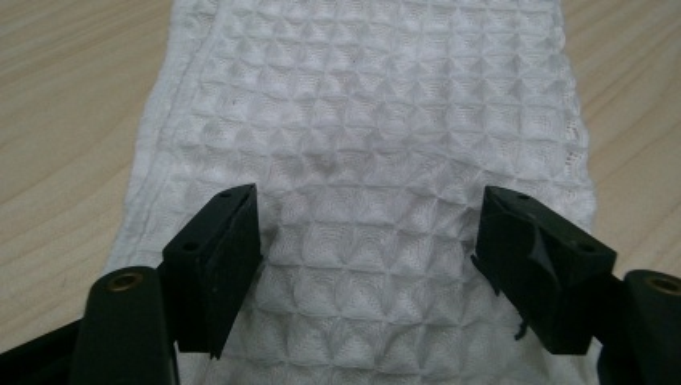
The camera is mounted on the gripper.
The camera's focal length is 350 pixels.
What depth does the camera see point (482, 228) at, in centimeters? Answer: Approximately 8.7 cm.
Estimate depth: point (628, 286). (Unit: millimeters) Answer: I'd estimate 60 mm.
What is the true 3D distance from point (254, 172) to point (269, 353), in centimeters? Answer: Somewhere around 5.6 cm.
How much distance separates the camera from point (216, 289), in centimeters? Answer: Roughly 6.8 cm.
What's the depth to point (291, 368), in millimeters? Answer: Around 94 mm.
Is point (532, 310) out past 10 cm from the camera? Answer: No
